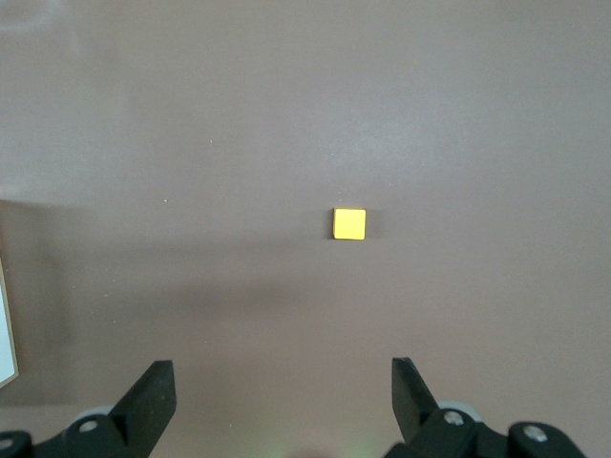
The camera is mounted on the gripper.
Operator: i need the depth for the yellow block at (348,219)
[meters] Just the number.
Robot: 0.634
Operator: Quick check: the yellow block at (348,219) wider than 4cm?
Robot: yep
